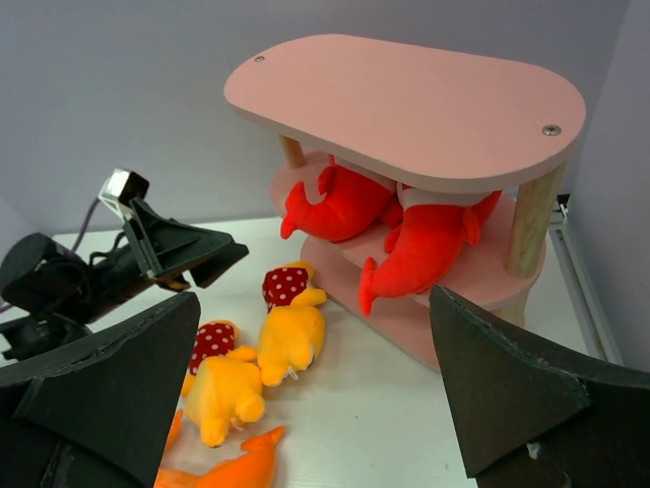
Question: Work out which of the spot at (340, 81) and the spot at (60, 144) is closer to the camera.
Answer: The spot at (340, 81)

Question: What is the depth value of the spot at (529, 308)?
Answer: 0.596 metres

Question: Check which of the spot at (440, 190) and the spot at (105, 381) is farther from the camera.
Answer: The spot at (440, 190)

